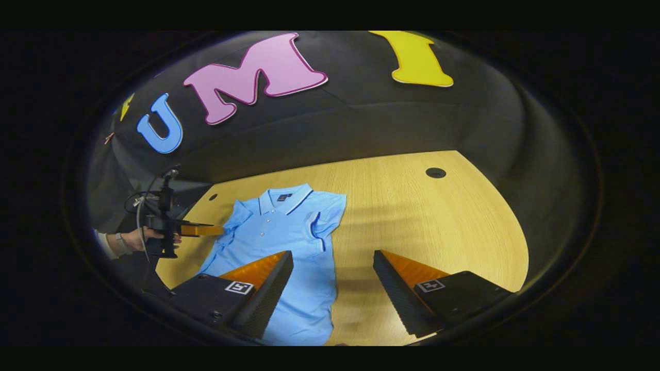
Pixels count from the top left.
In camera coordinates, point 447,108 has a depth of 329 mm.
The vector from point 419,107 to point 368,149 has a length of 225 mm.
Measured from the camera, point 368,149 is 509 mm away.
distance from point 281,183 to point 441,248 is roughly 525 mm
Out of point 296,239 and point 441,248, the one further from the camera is point 296,239.
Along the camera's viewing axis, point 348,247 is 307 mm out.
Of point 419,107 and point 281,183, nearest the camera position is point 419,107.
